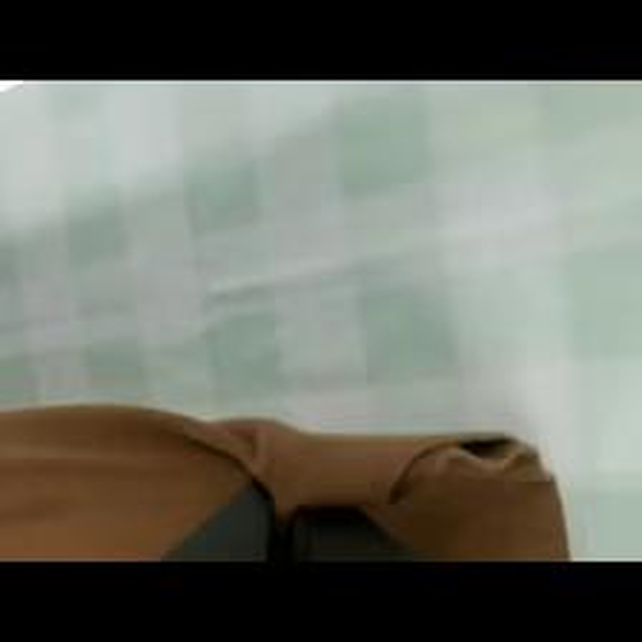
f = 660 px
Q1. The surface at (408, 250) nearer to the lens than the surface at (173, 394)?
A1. Yes.

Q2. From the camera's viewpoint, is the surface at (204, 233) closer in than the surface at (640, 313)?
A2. No.

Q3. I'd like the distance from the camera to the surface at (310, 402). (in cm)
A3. 29.4 centimeters.

